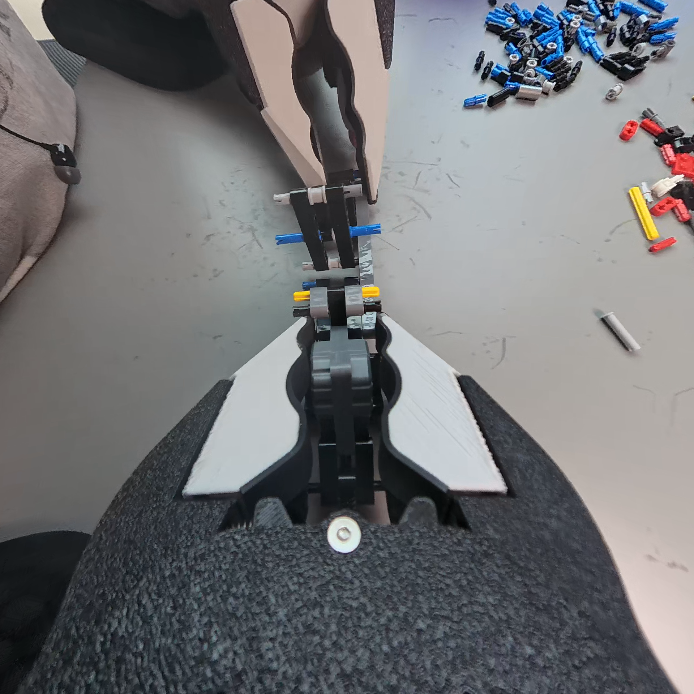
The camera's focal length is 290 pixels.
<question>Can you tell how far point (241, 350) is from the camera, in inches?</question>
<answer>6.7 in.</answer>
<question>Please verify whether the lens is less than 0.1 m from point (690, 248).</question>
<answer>No.</answer>
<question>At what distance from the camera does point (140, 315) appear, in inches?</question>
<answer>7.1 in.</answer>
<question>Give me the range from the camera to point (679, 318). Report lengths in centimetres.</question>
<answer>17.0 cm.</answer>
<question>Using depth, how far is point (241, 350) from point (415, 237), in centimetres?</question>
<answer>13.2 cm.</answer>
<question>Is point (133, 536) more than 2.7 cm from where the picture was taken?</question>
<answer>Yes.</answer>
